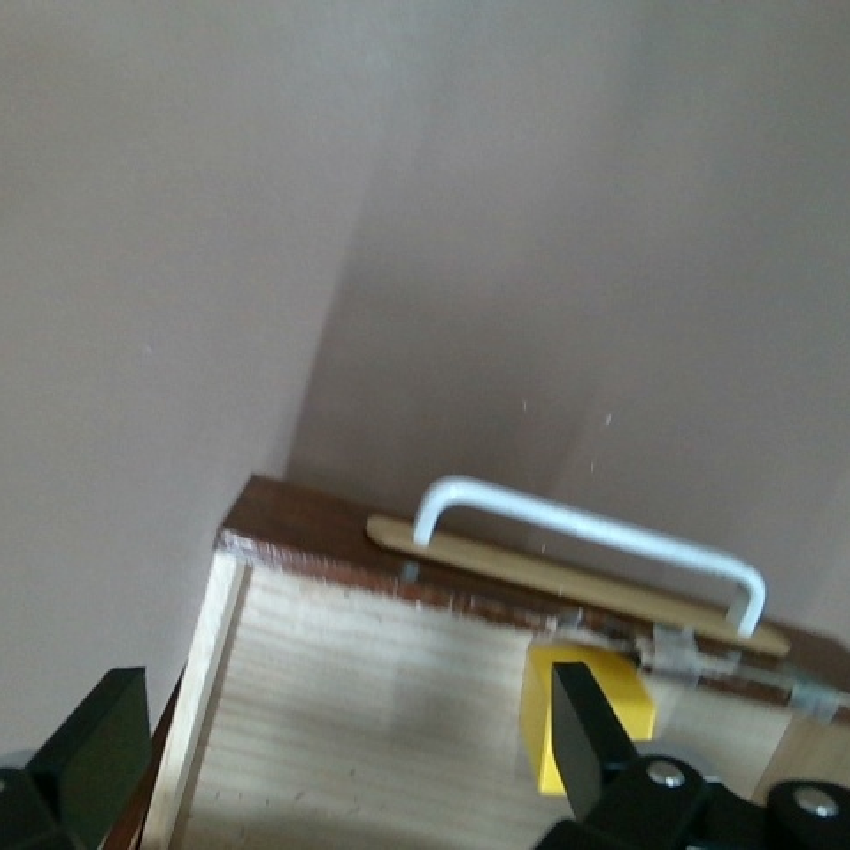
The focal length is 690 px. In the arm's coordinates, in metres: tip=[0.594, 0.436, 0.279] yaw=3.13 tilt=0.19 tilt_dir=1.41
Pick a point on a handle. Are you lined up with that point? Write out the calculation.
Handle: at (588, 532)
Going straight down, the gripper lands at: (387, 390)
Gap right in the image ≈ 0.093 m
Gap up in the image ≈ -0.030 m
Image right, in the arm's axes = (cos(yaw), sin(yaw)) = (cos(3.13), sin(3.13)) = (-1.000, 0.012)
Image up, in the arm's axes = (-sin(yaw), cos(yaw)) = (-0.012, -1.000)
Move = gap right · image right + gap up · image up = 0.093 · (-1.000, 0.012) + (-0.030) · (-0.012, -1.000) = (-0.093, 0.031) m
New position = tip + move = (0.594, 0.436) + (-0.093, 0.031) = (0.501, 0.467) m
Distance to move = √((-0.093)² + 0.031²) = 0.098 m
Lined up (within 0.02 m)? 0.098 ≥ 0.02, so no
